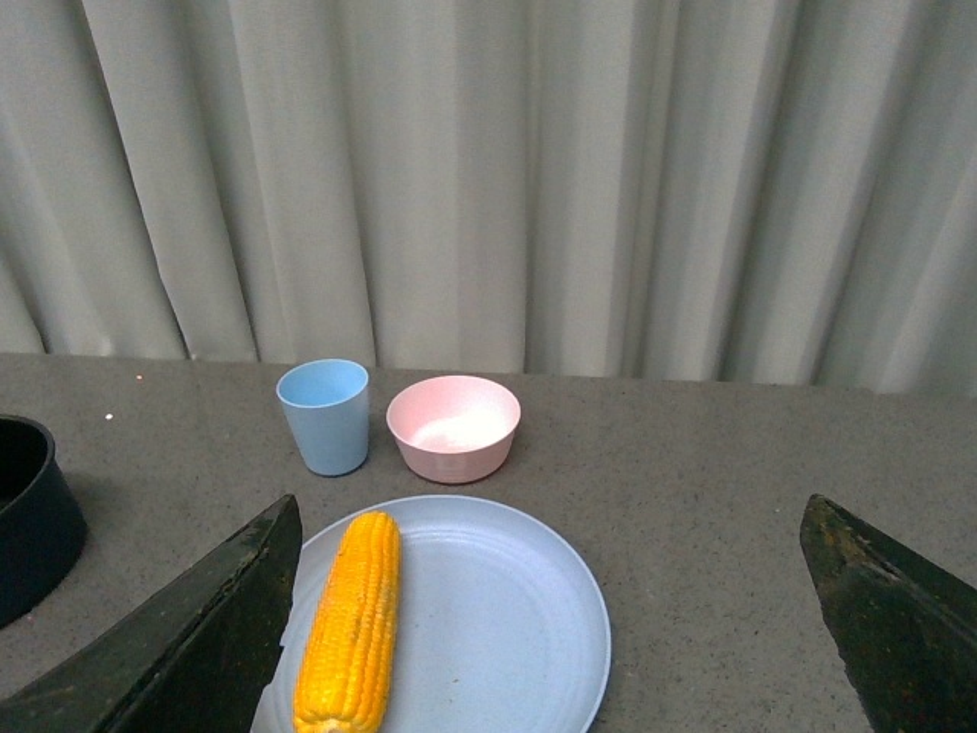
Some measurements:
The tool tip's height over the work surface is 0.280 m.
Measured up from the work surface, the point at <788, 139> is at 0.245 m.
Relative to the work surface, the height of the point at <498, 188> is 0.204 m.
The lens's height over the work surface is 0.350 m.
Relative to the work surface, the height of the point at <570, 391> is 0.000 m.
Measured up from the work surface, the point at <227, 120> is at 0.266 m.
